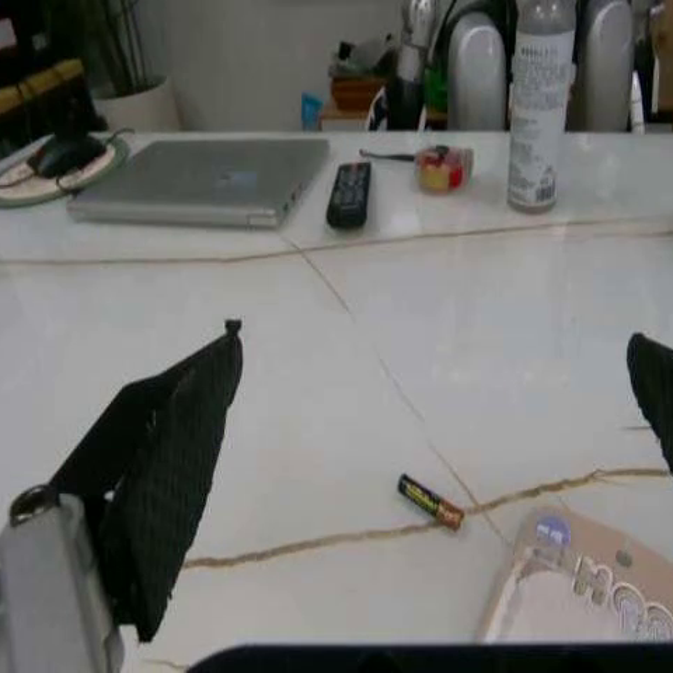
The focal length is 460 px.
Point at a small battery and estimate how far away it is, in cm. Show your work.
Pixel: (429, 502)
Endpoints: (398, 482), (460, 523)
Apparent size = sqrt((460 - 398)^2 + (523 - 482)^2) = 74 px
Real size: about 4.2 cm
Depth = focal length * real size / apparent size = 460 * 4.2 / 74 = 26.1 cm
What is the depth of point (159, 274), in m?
0.49
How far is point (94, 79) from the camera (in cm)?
216.4
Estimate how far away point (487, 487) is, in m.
0.29
